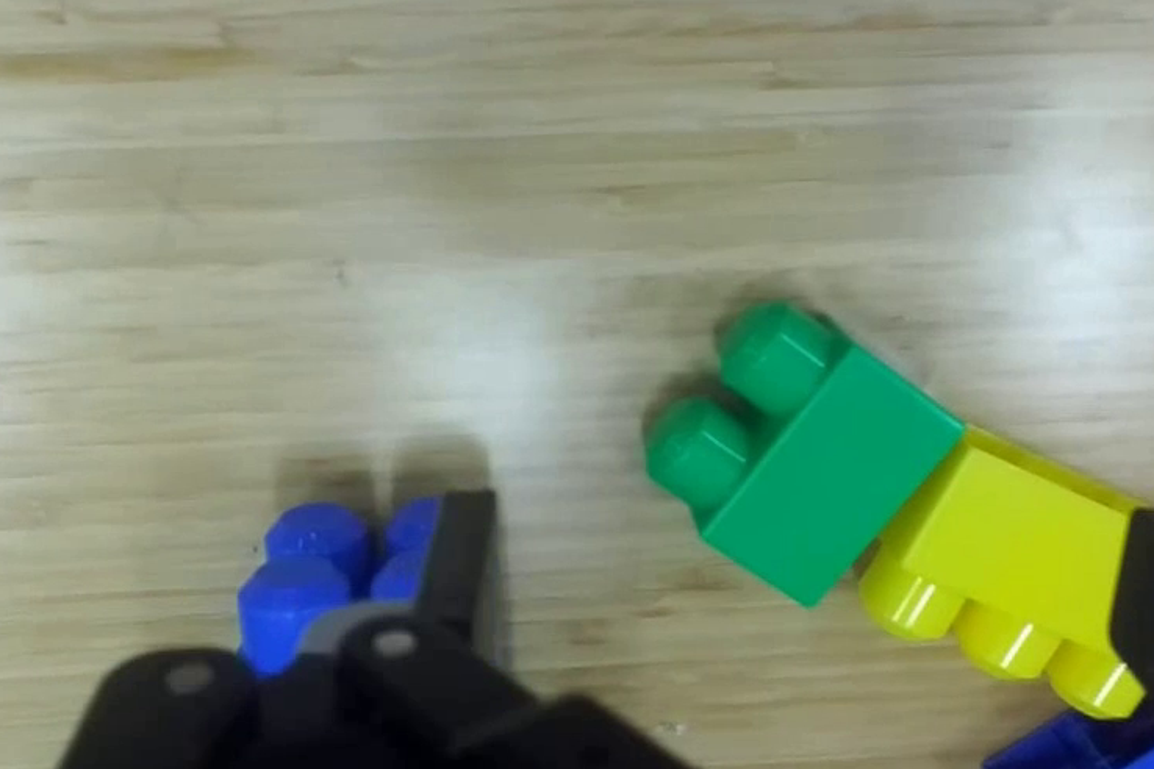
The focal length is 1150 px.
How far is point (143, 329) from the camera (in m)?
0.30
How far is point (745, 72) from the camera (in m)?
0.29
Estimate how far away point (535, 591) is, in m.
0.33
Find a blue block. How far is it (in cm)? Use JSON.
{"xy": [1118, 758], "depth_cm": 33.2}
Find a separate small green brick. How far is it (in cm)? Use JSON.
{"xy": [792, 477], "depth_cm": 29.0}
